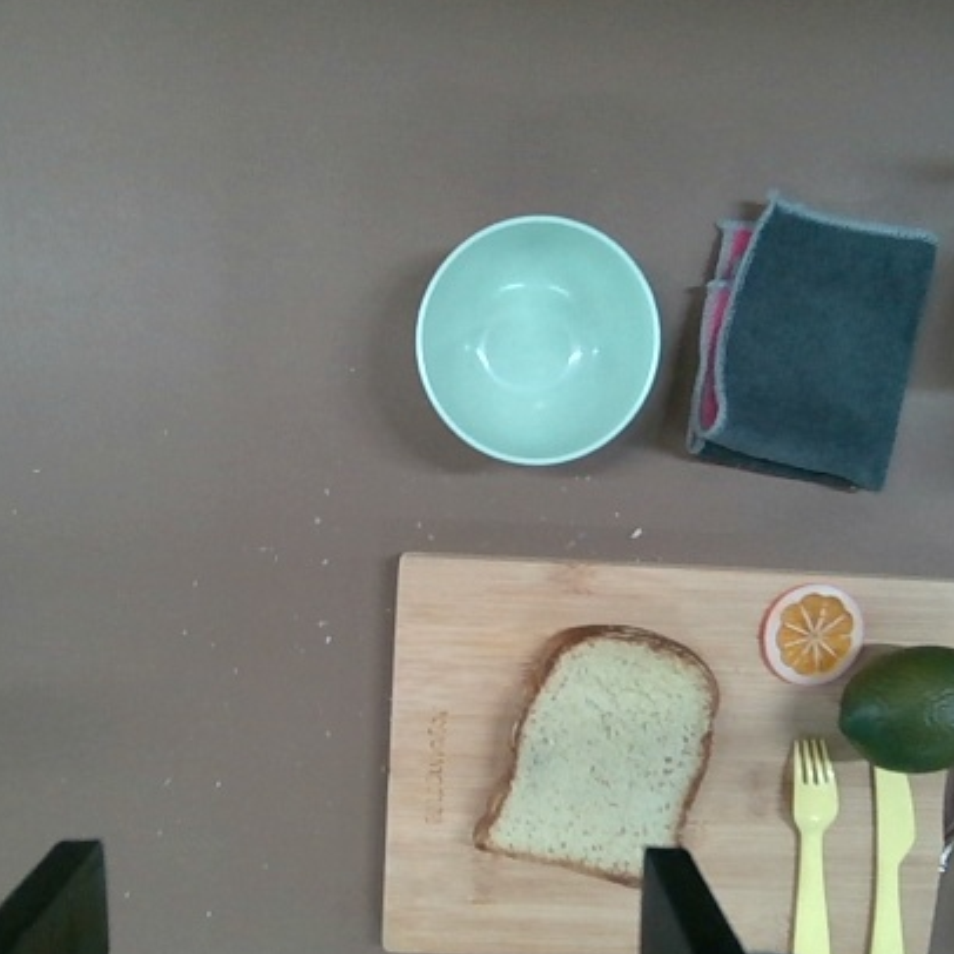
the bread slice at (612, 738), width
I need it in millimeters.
107mm
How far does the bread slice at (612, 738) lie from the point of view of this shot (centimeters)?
50.2cm
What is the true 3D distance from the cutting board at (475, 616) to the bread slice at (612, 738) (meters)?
0.101m
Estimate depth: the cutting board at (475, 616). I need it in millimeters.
505mm
